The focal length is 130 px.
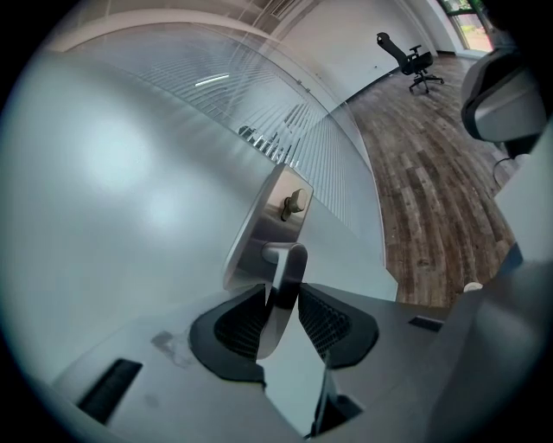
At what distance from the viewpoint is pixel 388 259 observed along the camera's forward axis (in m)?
0.764

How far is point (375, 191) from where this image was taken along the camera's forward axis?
107.2 centimetres

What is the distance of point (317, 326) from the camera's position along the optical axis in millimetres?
67

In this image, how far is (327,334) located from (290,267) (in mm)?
49

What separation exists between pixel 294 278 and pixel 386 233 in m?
1.154

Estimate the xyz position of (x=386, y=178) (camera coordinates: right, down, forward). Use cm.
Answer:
(110.2, -43.0, 106.4)

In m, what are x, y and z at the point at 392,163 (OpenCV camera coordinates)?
(1.229, -0.622, 1.061)

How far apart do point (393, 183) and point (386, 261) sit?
75.7cm

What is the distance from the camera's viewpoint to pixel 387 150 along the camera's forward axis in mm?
1173

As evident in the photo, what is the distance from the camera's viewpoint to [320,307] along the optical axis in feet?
0.212

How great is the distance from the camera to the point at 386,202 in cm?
97.3

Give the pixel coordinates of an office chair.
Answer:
(414,60)

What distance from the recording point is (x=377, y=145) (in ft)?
4.368

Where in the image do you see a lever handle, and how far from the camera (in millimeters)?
(284,286), 88 millimeters

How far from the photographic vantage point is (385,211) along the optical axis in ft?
3.104

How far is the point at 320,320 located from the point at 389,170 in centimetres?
163.7
